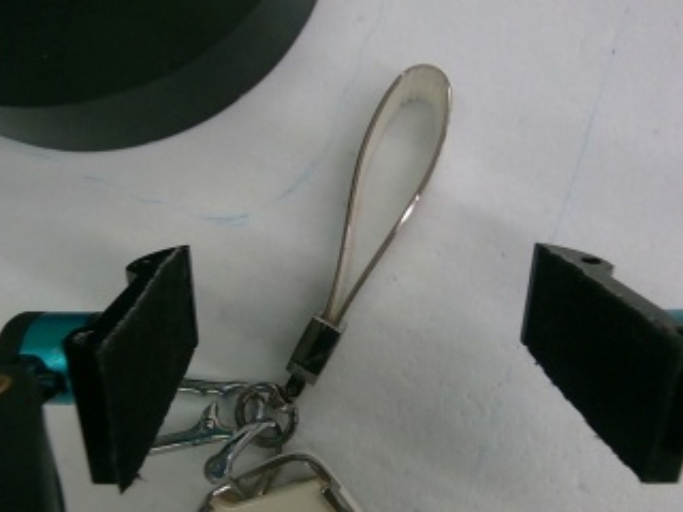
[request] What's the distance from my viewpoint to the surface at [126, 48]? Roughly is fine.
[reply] 0.14 m
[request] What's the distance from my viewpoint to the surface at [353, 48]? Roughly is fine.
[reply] 0.14 m
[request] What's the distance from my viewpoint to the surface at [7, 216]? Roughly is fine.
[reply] 0.13 m
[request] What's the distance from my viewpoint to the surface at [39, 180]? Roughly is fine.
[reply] 0.13 m
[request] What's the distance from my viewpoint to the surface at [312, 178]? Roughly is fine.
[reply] 0.13 m
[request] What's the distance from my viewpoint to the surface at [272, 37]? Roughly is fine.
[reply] 0.13 m
